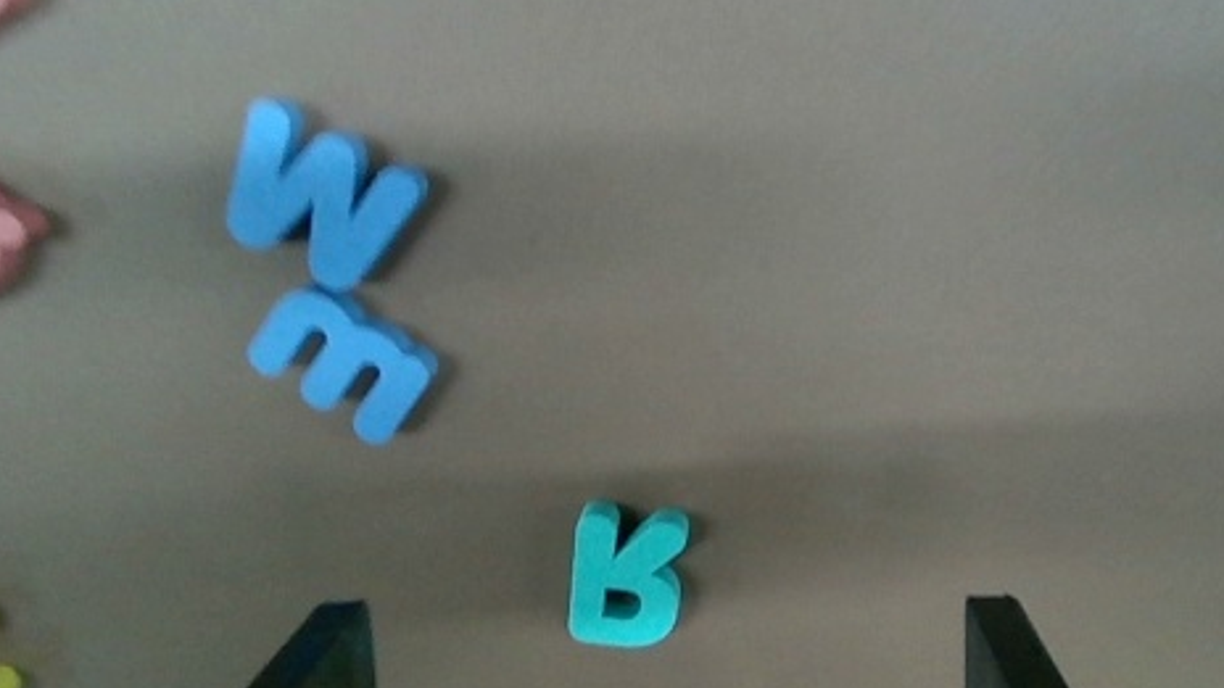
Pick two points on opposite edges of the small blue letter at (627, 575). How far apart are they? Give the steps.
Actual span ≈ 2.5 cm
Edge pixels: (574, 570), (679, 581)
Span in the image = √((679 - 574)² + (581 - 570)²) = 106 px
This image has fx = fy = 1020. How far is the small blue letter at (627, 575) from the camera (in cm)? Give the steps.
Depth = focal length × actual span / span in the image = 1020 × 2.5 / 106 = 24.1 cm
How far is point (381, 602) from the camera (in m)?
0.250
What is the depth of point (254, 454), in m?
0.240
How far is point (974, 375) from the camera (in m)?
0.232
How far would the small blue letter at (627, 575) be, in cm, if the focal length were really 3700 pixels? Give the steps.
Depth = focal length × actual span / span in the image = 3700 × 2.5 / 106 = 87.3 cm
